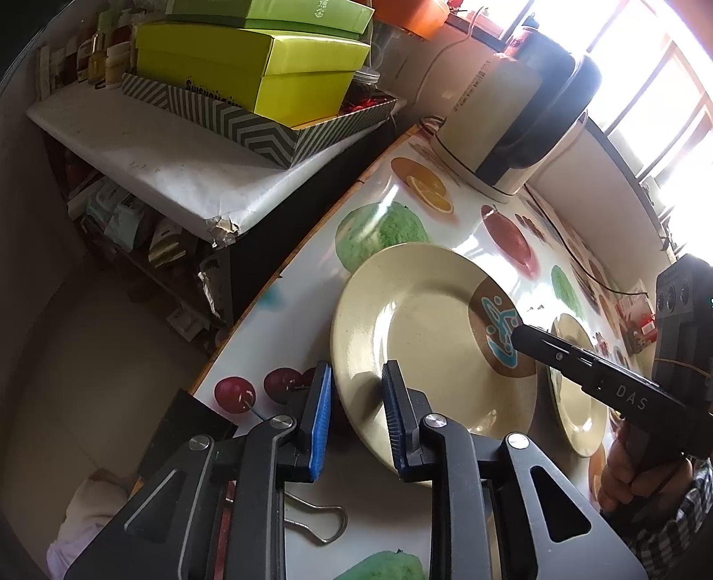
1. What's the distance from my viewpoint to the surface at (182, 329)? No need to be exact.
Roughly 62 cm
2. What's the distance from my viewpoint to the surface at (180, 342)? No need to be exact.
Roughly 64 cm
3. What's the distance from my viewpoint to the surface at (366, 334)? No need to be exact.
Roughly 13 cm
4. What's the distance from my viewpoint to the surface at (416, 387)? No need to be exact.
Roughly 14 cm
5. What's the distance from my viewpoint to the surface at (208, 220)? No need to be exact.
Roughly 15 cm
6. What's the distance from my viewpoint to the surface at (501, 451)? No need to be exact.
Roughly 6 cm
